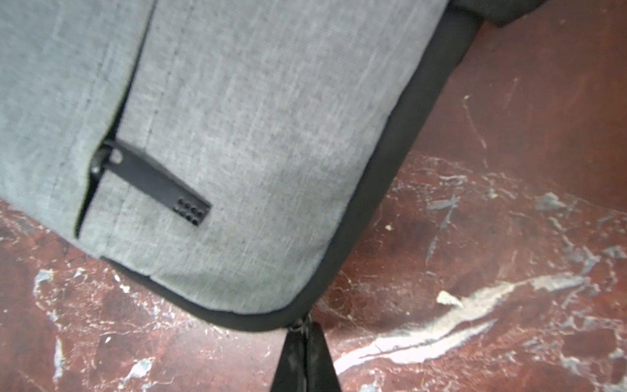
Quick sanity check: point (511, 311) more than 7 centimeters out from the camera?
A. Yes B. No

A

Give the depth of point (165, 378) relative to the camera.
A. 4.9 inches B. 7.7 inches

A

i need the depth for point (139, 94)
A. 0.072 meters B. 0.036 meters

A

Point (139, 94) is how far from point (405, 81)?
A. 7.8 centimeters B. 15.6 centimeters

A

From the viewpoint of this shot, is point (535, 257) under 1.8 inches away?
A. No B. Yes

A

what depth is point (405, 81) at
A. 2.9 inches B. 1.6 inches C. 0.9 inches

A

